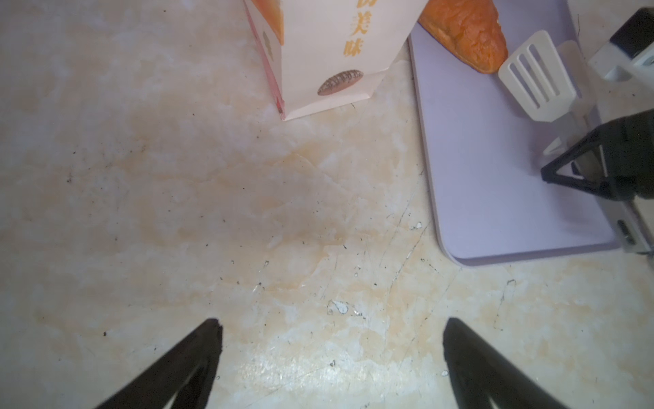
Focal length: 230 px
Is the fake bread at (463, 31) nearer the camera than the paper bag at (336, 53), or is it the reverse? The paper bag.
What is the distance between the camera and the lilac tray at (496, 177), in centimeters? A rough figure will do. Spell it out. Twenty-eight centimetres.
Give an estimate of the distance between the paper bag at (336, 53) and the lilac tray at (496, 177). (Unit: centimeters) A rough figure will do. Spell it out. Twenty-four centimetres.
